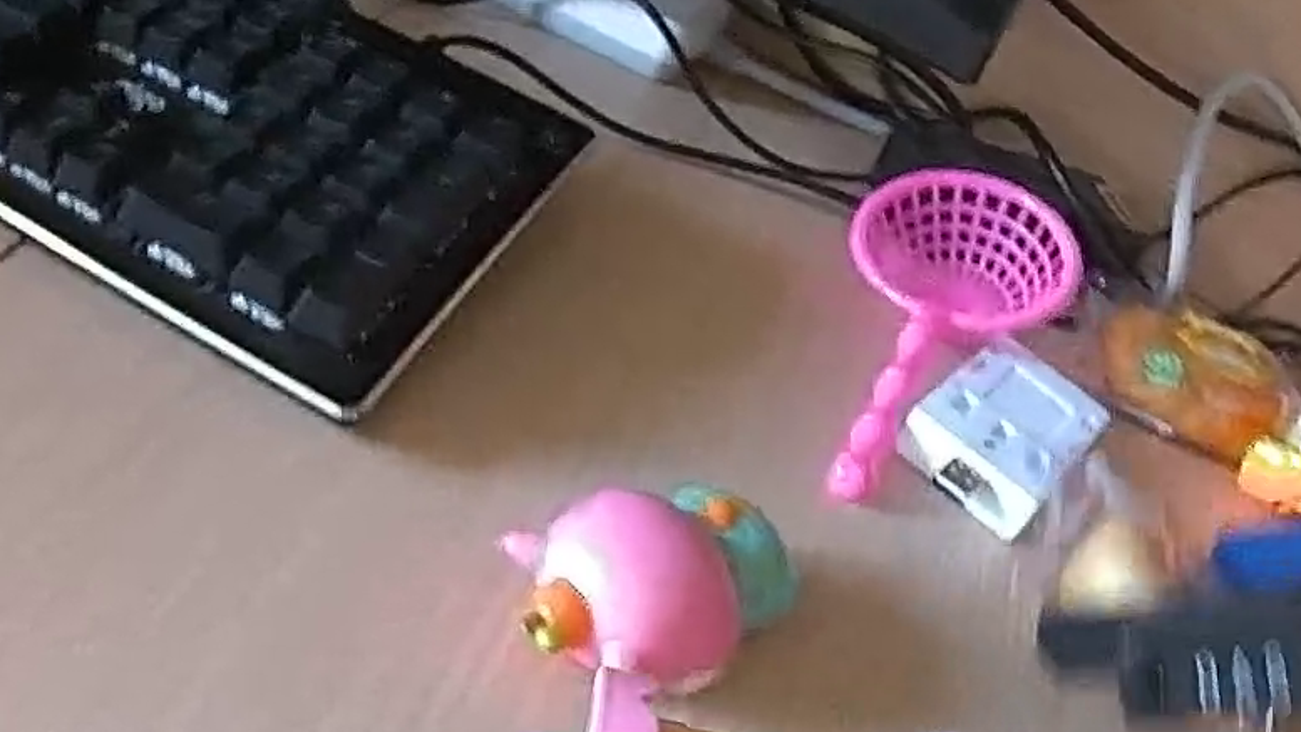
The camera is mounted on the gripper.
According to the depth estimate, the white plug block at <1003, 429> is 392mm from the camera.
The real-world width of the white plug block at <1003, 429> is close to 49mm.
